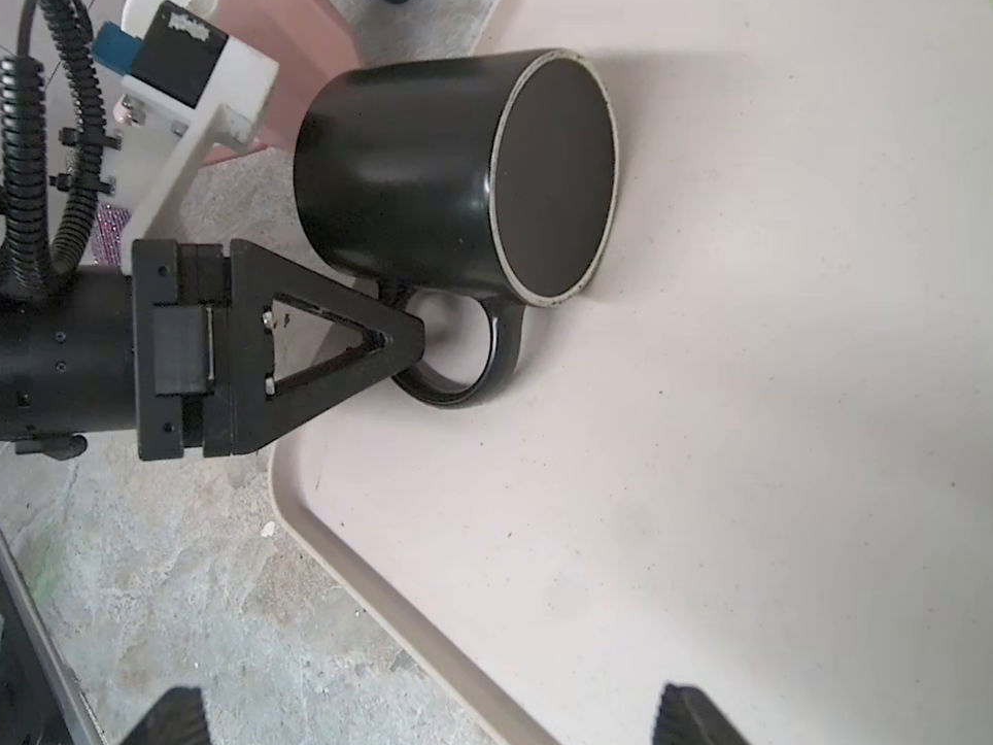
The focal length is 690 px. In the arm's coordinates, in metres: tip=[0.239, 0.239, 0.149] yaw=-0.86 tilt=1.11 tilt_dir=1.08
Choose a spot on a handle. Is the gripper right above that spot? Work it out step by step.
Handle: at (423, 383)
Going straight down, the gripper lands at: (706, 739)
Gap right in the image ≈ -0.082 m
Gap up in the image ≈ 0.117 m
Image right, in the arm's axes = (cos(yaw), sin(yaw)) = (cos(-0.86), sin(-0.86)) = (0.652, -0.758)
Image up, in the arm's axes = (-sin(yaw), cos(yaw)) = (0.758, 0.652)
Move = gap right × image right + gap up × image up = -0.082 × (0.652, -0.758) + 0.117 × (0.758, 0.652) = (0.035, 0.138) m
New position = tip + move = (0.239, 0.239) + (0.035, 0.138) = (0.274, 0.377) m
Length of the move = √(0.035² + 0.138²) = 0.142 m
Lined up (within 0.02 m)? 0.142 ≥ 0.02, so no
